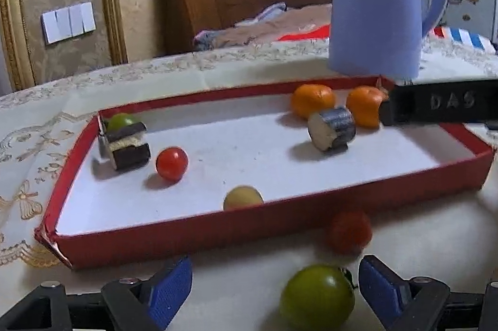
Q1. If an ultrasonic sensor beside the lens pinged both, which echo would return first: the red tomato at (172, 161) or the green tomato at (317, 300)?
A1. the green tomato

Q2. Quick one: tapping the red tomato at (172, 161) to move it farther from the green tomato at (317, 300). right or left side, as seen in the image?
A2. right

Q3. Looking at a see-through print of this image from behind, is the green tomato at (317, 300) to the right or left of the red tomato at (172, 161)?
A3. left

